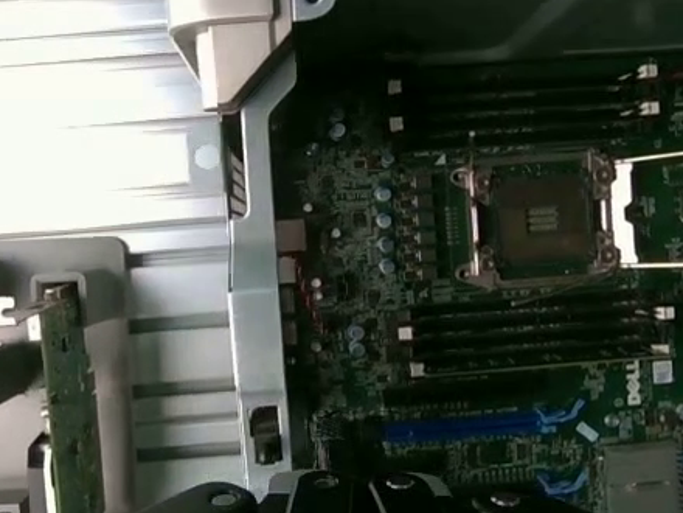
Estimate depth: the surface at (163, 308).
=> approximately 36.6 centimetres
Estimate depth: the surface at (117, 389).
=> approximately 36.3 centimetres
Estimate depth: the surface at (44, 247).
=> approximately 35.7 centimetres
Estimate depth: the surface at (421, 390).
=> approximately 35.7 centimetres
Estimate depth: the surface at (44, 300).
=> approximately 30.1 centimetres
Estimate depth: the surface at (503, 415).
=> approximately 36.0 centimetres
